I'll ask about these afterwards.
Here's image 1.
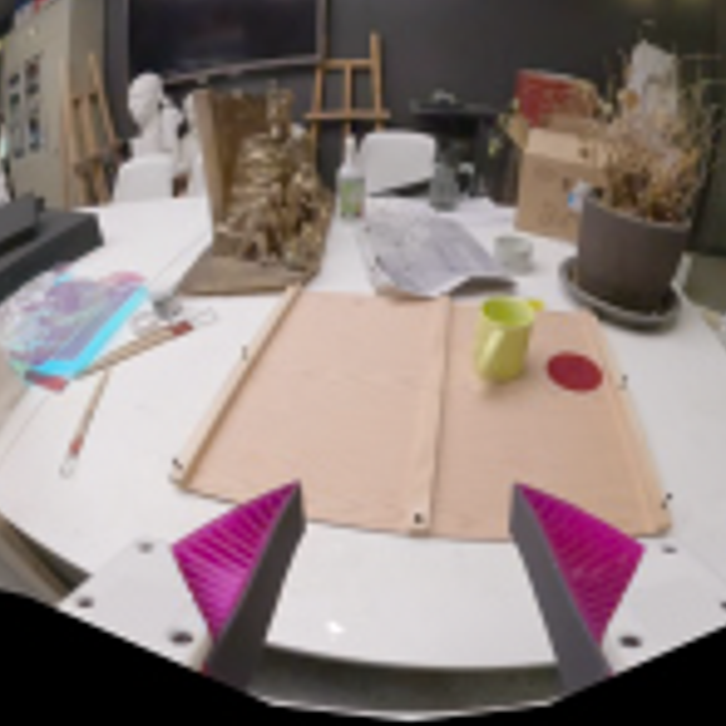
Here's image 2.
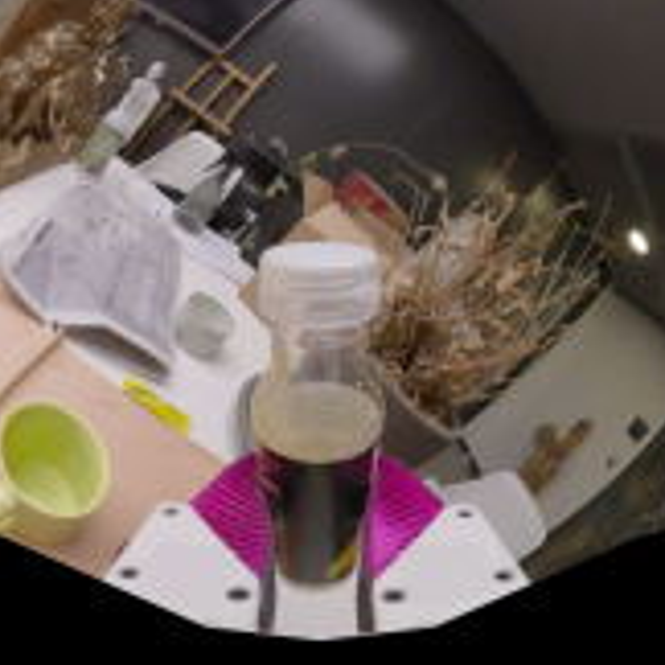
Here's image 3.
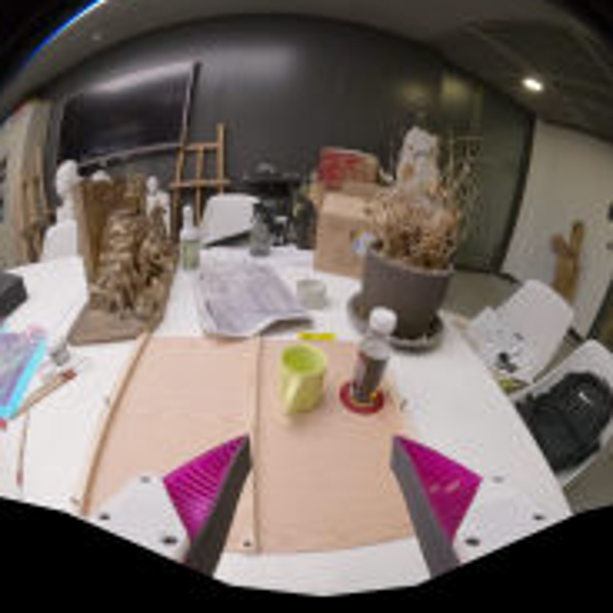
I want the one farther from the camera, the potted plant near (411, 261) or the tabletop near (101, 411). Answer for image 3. The potted plant.
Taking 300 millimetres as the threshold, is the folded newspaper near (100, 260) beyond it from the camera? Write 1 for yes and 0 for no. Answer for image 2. 1
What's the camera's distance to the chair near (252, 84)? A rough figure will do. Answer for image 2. 1791 millimetres.
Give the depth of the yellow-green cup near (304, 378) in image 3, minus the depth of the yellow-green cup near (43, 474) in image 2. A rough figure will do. 254 millimetres.
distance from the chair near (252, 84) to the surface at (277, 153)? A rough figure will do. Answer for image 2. 620 millimetres.
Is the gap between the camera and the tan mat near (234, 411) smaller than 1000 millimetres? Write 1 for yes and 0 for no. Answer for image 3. 1
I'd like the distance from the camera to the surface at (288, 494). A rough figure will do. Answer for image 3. 352 millimetres.
